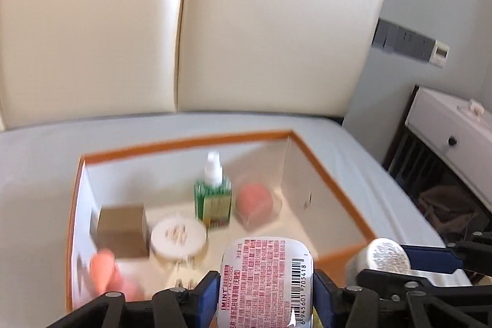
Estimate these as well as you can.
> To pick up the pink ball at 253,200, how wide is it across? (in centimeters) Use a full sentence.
Side to side, the width of the pink ball at 253,200 is about 5.2 cm.
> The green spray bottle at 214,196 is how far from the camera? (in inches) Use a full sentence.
In this image, the depth of the green spray bottle at 214,196 is roughly 13.9 in.
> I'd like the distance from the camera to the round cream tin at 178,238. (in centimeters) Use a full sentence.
From the viewpoint of this photo, the round cream tin at 178,238 is 34.5 cm away.
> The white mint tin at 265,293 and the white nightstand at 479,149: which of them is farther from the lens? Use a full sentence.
Comparing the white nightstand at 479,149 and the white mint tin at 265,293, the more distant object is the white nightstand.
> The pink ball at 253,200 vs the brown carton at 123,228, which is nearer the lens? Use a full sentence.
Looking at the pink ball at 253,200 and the brown carton at 123,228, what sits nearer the lens is the brown carton.
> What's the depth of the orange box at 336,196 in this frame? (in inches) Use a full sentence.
The orange box at 336,196 has a depth from the camera of 13.0 in.
